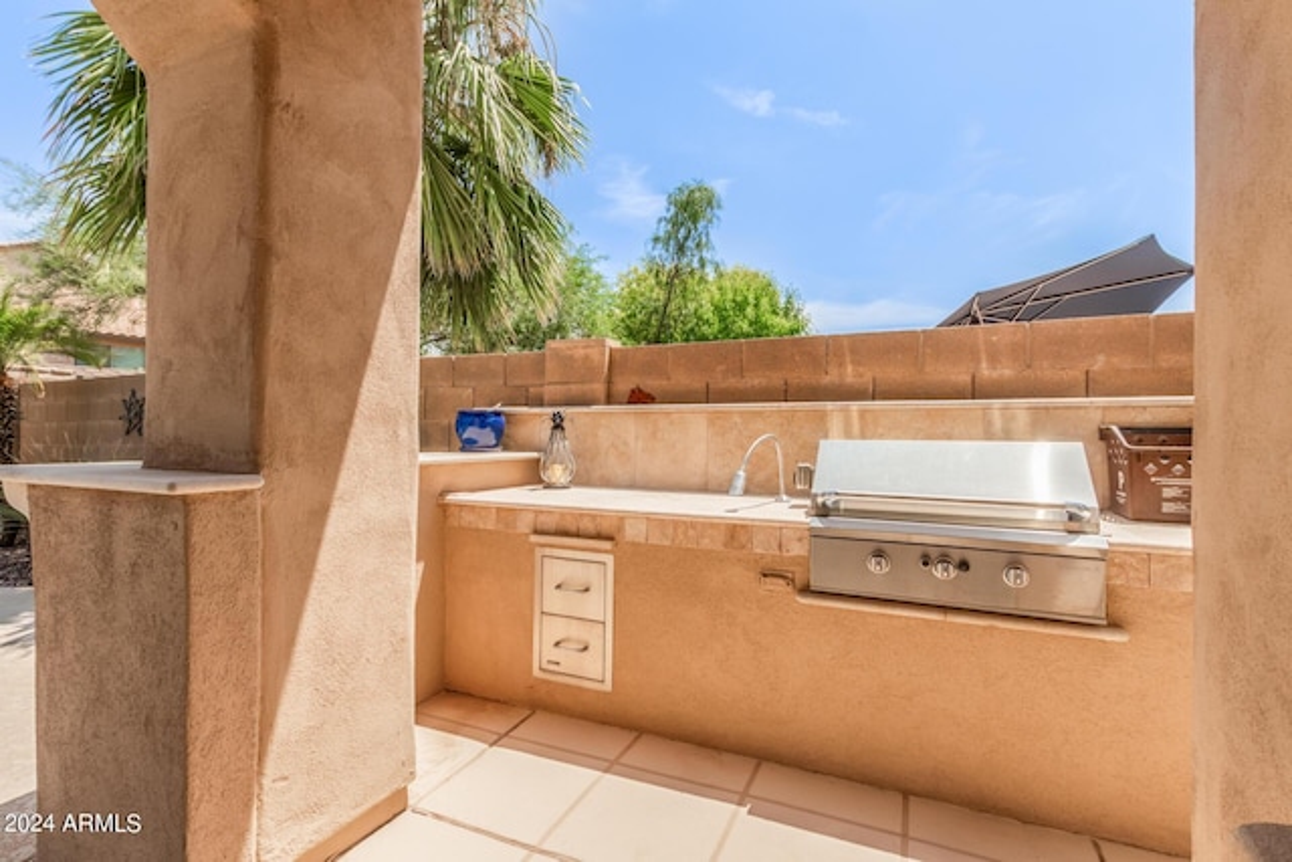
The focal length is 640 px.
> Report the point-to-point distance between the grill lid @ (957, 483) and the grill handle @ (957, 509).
Measured in 3D, the distance from the grill lid @ (957, 483) to the grill handle @ (957, 509) is 10 cm.
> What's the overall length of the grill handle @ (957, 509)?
The actual length of the grill handle @ (957, 509) is close to 72 cm.
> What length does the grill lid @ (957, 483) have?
Along its longest axis, the grill lid @ (957, 483) measures 74 cm.
